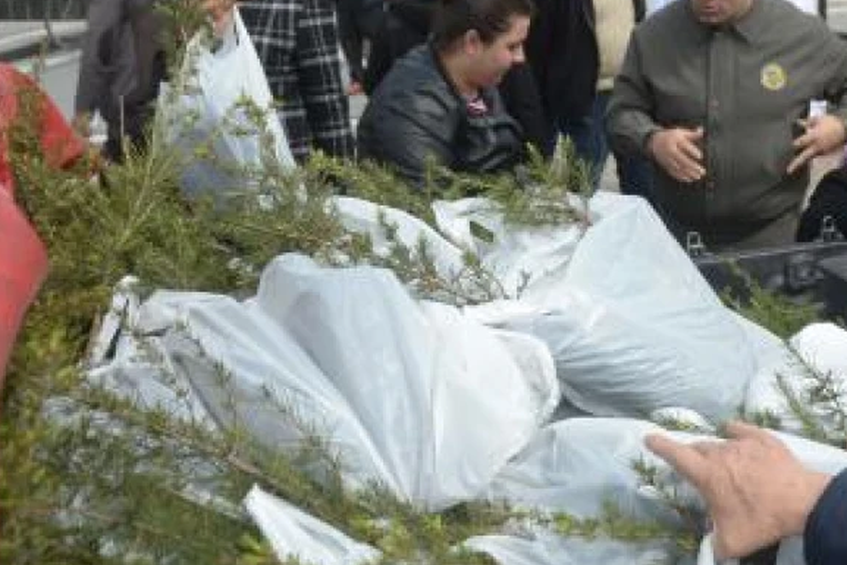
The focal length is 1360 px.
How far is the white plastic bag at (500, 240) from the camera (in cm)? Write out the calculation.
Edge pixels: (435, 224), (587, 223)
Actual size ≈ 25.9 cm
Size in the image = sqrt((587 - 435)^2 + (224 - 223)^2) = 152 px
Depth = focal length * actual size / size in the image = 1360 * 25.9 / 152 = 231.7 cm
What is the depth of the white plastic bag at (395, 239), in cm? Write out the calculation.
Edge pixels: (328, 205), (466, 262)
Actual size ≈ 24.3 cm
Size in the image = sqrt((466 - 328)^2 + (262 - 205)^2) = 149 px
Depth = focal length * actual size / size in the image = 1360 * 24.3 / 149 = 221.8 cm
